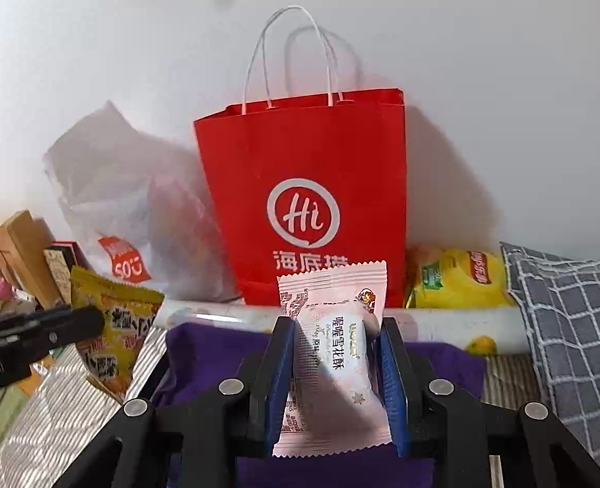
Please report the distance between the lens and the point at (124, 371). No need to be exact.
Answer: 18 cm
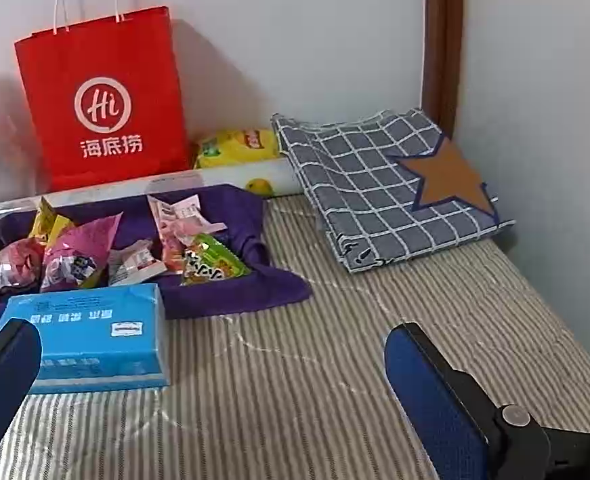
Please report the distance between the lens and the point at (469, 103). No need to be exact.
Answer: 67 cm
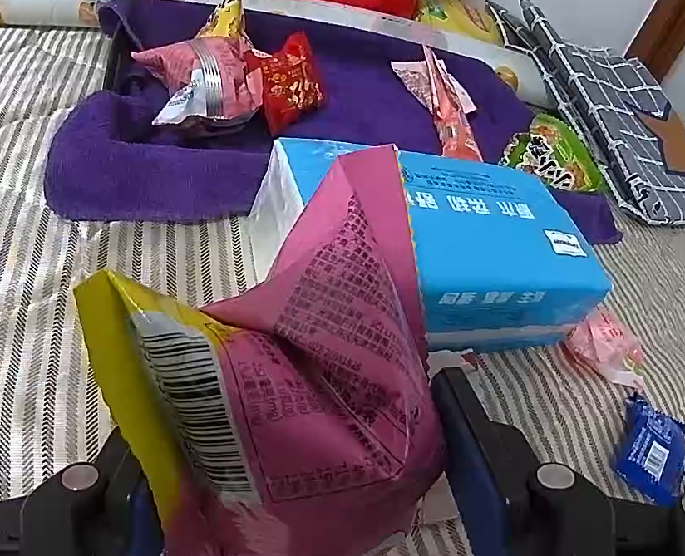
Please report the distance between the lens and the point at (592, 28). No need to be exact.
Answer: 64 cm
